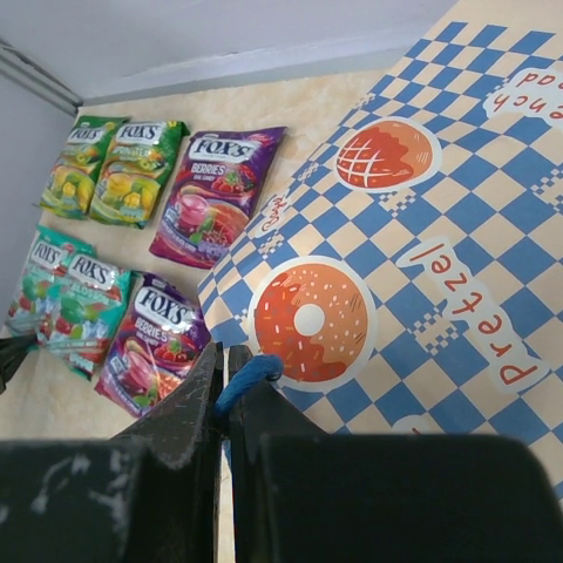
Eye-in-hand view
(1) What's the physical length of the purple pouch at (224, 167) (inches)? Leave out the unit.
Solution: 6.2
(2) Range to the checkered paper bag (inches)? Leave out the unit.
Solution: 5.9
